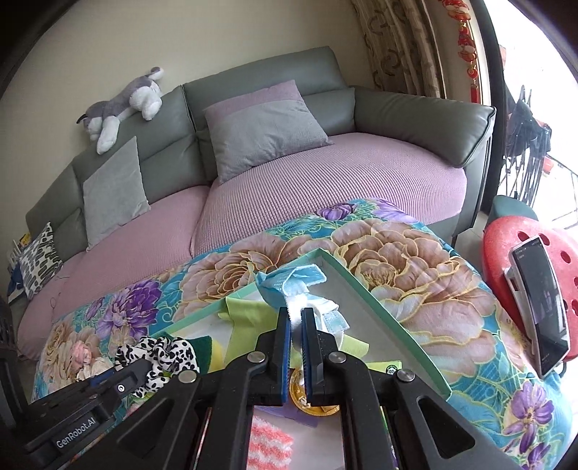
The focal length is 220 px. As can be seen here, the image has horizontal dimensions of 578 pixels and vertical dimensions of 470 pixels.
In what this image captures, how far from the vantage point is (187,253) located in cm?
50.4

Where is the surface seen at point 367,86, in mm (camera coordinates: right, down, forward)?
(510, -1155, 1128)

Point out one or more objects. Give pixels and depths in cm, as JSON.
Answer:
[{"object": "blue face mask", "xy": [289, 284], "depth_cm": 13.8}]

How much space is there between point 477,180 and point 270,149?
2.414ft

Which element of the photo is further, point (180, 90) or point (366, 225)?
point (180, 90)

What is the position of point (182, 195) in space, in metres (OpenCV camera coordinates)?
(-0.440, -0.238, 0.788)

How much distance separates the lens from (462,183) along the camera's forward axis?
0.510m

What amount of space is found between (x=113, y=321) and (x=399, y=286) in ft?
1.678

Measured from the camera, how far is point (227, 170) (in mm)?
695

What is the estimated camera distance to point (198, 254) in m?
0.484

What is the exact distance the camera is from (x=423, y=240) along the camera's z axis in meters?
0.284

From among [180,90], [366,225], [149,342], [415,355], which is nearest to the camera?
[149,342]

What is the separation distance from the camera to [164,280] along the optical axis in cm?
38.3

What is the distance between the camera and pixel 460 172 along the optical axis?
0.501 meters

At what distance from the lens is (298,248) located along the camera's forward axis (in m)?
0.350

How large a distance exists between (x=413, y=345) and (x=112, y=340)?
0.471 meters

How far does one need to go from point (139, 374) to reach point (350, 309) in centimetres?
22.0

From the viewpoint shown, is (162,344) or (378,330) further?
(378,330)
